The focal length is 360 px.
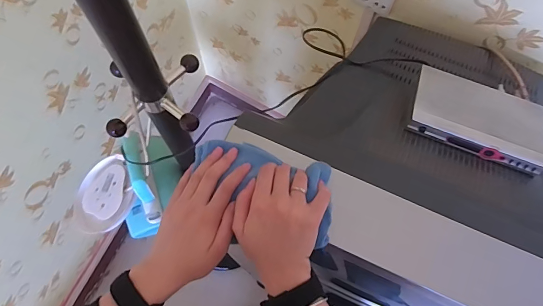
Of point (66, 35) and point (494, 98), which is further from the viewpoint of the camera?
point (66, 35)

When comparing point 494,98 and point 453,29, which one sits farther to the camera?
point 453,29

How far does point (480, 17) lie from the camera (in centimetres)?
67.0

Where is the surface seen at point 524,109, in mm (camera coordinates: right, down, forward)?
(378, -65, 523)

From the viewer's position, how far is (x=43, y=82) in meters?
0.780

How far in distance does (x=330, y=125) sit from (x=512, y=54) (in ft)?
1.486

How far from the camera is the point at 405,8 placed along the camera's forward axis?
737 millimetres

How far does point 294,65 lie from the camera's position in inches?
45.31

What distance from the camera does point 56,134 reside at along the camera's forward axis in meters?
0.874

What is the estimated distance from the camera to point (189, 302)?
1.497m

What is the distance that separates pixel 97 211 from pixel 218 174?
0.428 metres

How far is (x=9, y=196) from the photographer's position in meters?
0.812

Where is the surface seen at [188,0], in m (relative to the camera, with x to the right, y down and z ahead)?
(-0.255, -0.473, 1.139)

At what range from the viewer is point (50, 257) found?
3.359 ft

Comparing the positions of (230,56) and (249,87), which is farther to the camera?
(249,87)

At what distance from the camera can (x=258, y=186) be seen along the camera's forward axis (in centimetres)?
38.8

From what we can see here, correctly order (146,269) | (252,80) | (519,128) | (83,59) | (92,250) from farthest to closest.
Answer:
(252,80) → (92,250) → (83,59) → (519,128) → (146,269)

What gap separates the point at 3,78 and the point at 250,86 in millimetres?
829

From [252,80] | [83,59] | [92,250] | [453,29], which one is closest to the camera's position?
[453,29]

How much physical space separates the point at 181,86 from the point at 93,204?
2.286 ft

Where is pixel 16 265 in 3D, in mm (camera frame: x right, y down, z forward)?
(-625, 277, 911)

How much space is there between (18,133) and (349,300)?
2.607 ft

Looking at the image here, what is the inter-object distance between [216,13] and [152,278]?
932mm
